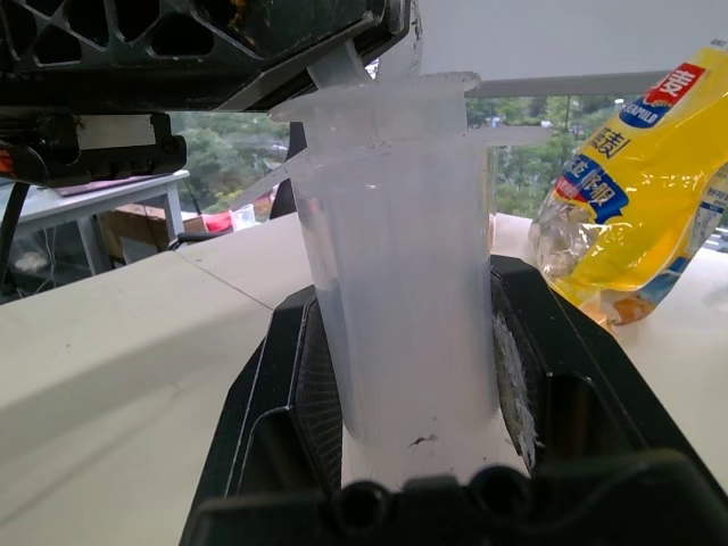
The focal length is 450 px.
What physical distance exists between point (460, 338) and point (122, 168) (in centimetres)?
8.9

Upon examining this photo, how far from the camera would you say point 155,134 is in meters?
0.118

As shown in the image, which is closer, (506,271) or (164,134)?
(506,271)

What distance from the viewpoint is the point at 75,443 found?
0.263 metres

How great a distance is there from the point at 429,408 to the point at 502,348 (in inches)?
0.66

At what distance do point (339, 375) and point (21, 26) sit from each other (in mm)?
76

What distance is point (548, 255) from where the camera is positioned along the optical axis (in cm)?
34.0

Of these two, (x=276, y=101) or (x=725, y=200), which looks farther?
(x=725, y=200)

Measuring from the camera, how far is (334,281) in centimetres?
7.8

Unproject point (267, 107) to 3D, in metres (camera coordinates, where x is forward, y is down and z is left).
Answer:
(0.083, -0.031, 0.017)

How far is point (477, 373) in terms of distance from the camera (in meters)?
0.081

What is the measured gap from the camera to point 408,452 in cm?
8.4

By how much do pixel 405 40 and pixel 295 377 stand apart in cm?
5.9

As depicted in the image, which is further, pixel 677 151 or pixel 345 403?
pixel 677 151

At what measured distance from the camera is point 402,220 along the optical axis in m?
0.072

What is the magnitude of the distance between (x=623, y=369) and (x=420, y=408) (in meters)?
0.033

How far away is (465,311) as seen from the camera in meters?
0.077

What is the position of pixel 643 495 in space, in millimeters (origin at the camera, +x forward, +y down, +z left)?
(54, 27, -35)

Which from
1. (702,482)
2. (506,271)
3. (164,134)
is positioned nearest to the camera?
(702,482)

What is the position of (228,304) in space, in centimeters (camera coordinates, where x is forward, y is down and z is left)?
(42.9, 3.1, 12.3)

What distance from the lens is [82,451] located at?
0.258 meters

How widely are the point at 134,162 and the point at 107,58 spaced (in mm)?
48

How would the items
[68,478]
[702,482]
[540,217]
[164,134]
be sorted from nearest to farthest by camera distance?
[702,482]
[164,134]
[68,478]
[540,217]
